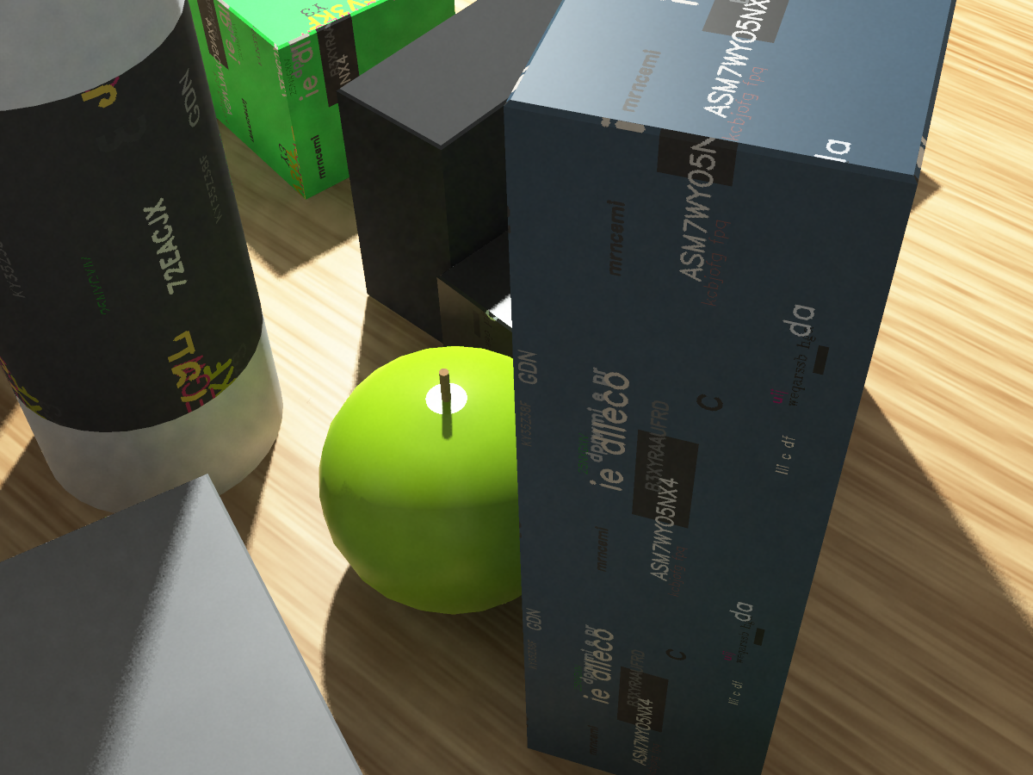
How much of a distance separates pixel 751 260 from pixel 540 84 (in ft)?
0.134

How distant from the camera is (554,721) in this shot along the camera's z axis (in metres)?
0.331

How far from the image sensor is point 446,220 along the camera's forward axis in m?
0.396

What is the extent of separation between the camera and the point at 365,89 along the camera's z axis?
395 mm

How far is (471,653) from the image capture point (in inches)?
14.47

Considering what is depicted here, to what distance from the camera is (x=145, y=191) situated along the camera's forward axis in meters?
0.319

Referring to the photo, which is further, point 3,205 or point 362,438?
point 362,438

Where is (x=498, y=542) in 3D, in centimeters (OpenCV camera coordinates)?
(-0.4, 3.9, 33.3)

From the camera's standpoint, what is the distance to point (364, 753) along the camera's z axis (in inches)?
13.73

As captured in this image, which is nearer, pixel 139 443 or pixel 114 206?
pixel 114 206

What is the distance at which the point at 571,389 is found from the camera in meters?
0.234

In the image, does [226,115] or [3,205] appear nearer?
[3,205]

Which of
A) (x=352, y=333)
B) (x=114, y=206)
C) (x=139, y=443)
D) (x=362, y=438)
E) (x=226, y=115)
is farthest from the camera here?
(x=226, y=115)

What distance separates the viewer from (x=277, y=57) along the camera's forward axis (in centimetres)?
44.7

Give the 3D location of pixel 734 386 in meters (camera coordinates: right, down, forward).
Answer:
(0.036, 0.000, 0.220)

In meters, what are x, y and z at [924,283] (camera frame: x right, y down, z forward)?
(0.141, -0.036, 0.458)

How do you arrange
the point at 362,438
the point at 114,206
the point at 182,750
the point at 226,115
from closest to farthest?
the point at 182,750
the point at 114,206
the point at 362,438
the point at 226,115

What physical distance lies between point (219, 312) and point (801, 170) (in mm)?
216

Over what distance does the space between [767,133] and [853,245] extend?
0.021 metres

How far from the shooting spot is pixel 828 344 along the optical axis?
0.206 metres

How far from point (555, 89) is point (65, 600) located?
19.3 centimetres

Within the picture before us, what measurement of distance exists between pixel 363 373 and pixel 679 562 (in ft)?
0.645

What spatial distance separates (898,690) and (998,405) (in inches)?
4.39
